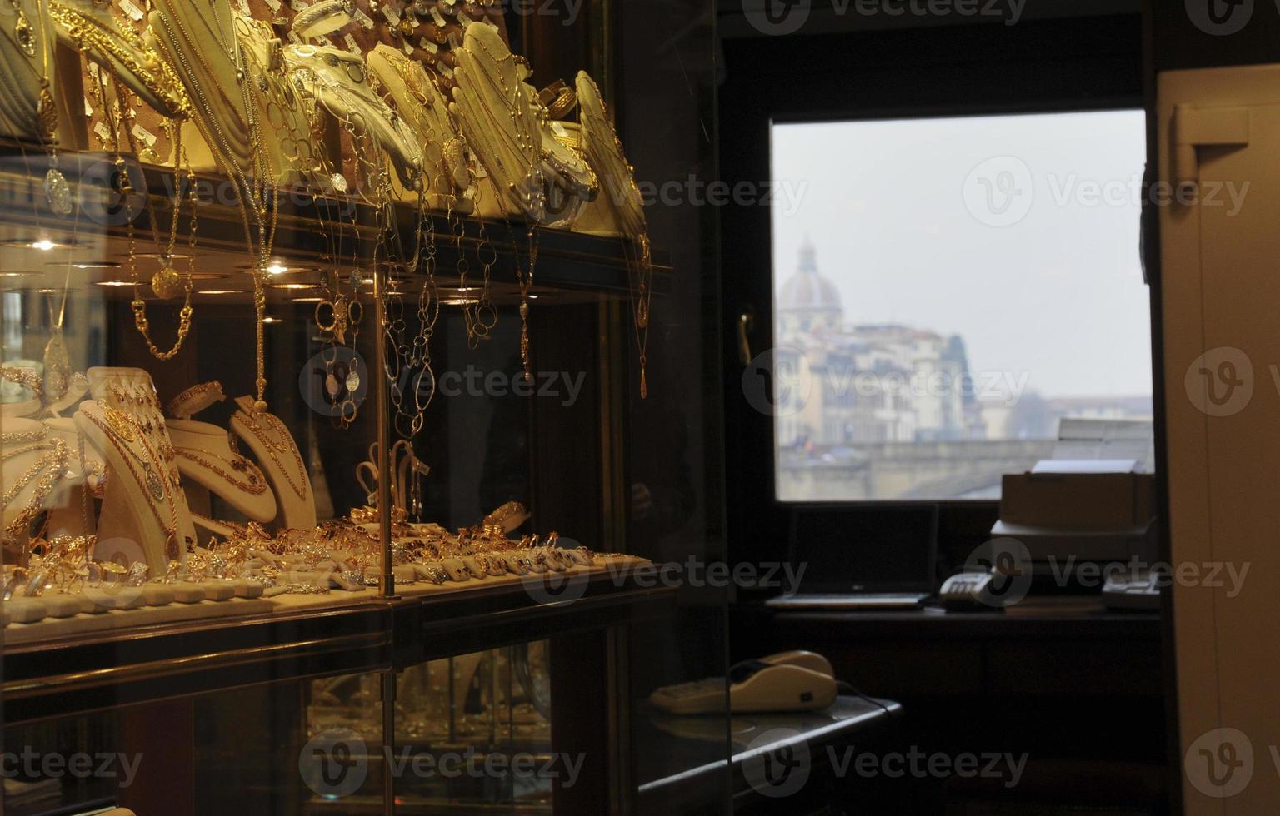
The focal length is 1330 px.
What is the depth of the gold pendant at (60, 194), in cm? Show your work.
Edges: (52, 167), (63, 215)
Actual span ≈ 3.4 cm
Span in the image = √((63 - 52)² + (215 - 167)²) = 49 px
Depth = focal length × actual span / span in the image = 1330 × 3.4 / 49 = 92.3 cm
